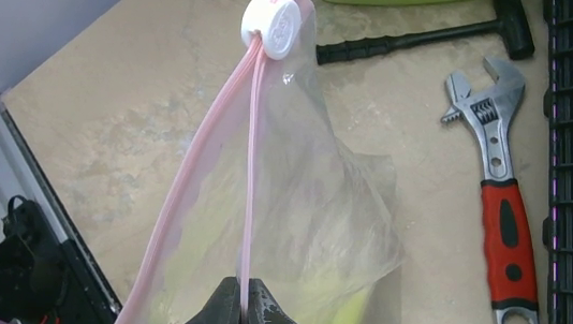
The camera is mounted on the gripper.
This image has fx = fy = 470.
- What's the depth of point (164, 54) in this frame (centimetres)?
= 54.9
- Could you check if point (456, 127) is closer to the camera than 80 cm? True or false?
= true
- How far from the camera would you say point (81, 127) is (centimetres)?
= 53.5
- How far away does point (184, 12) sit from the point where this was shot (centimetres)?
= 56.6
- I'd like to know the distance between point (456, 127) and point (545, 193). In centimetres, please.
= 9.5
- Guess how far point (545, 193) is from the lens. In centimetres, please.
= 41.8
